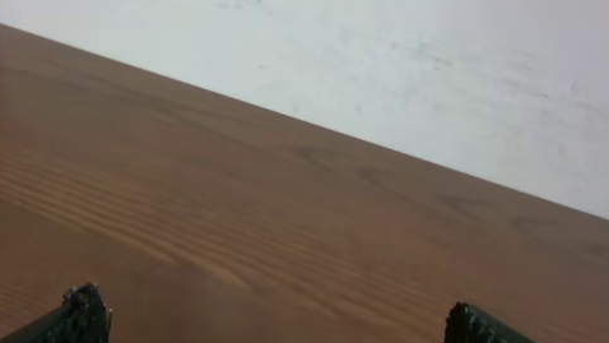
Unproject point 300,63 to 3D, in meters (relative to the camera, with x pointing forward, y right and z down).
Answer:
(0.585, -0.007, -0.152)

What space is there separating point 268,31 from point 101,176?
12.19 inches

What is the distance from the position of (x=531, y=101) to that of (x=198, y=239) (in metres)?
0.480

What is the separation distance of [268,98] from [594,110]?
1.442 ft

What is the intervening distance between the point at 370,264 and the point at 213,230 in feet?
0.483

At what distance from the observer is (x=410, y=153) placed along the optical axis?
628 millimetres

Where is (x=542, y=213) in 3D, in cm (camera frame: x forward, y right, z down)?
(59.2, 32.8, 5.9)

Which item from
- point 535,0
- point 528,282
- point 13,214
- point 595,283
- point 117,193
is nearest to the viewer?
point 13,214

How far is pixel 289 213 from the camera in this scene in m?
0.417

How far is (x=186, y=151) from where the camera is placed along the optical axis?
457 mm

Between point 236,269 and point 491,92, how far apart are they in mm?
433

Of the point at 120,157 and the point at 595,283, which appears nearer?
the point at 120,157

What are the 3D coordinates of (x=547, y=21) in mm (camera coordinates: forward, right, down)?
(528, 297, -184)

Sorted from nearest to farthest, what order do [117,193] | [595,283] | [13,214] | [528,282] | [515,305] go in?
[13,214], [117,193], [515,305], [528,282], [595,283]

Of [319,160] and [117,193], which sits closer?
[117,193]

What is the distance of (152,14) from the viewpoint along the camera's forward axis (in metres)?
0.574

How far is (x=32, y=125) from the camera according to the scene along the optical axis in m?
0.408

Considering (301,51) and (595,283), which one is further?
(301,51)

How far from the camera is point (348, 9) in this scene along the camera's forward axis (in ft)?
1.791

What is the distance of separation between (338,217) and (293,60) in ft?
0.841

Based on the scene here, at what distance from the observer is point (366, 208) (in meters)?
0.468

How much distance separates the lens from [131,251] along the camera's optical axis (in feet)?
1.018

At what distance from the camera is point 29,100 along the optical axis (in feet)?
1.474
